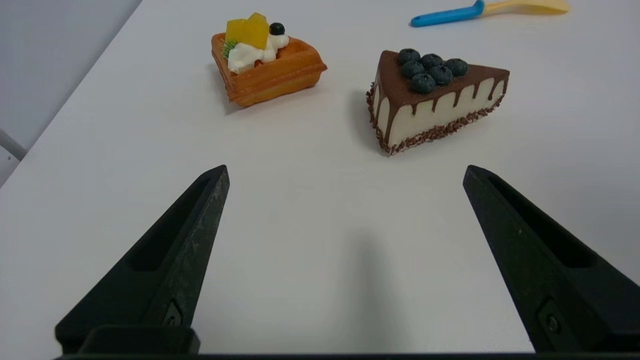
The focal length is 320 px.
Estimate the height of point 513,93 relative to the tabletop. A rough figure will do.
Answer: 0 inches
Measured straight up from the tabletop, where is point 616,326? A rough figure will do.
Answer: 4 inches
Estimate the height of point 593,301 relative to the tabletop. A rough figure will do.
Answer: 4 inches
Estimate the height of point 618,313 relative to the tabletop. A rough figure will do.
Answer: 4 inches
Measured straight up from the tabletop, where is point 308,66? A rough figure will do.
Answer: 1 inch
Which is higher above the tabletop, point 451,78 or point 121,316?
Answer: point 121,316
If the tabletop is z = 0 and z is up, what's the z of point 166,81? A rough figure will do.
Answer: 0 inches
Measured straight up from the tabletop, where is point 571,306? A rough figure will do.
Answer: 4 inches
